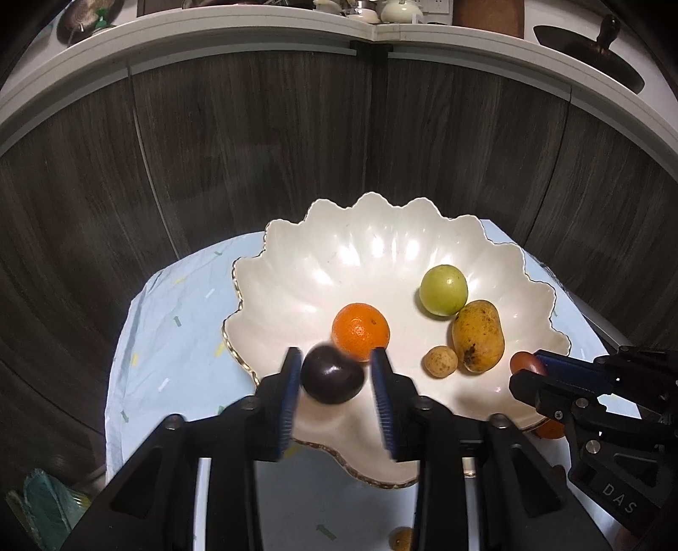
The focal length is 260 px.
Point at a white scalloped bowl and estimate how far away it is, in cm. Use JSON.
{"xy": [382, 254], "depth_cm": 28.6}
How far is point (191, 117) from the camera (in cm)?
24.6
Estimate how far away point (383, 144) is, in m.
0.49
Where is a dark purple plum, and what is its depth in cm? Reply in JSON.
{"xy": [333, 373], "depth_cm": 10.2}
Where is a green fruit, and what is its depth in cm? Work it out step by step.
Position in the image: (443, 289)
Edges: (435, 316), (452, 265)
Size in pixels = √((452 - 435)² + (316 - 265)²) = 54 px
Physical size ≈ 4.9 cm
Distance from the camera = focal length × physical size / size in pixels = 260 × 4.9 / 54 = 23.6 cm
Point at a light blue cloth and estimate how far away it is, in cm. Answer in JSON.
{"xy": [170, 339], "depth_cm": 21.6}
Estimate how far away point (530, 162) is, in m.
0.29
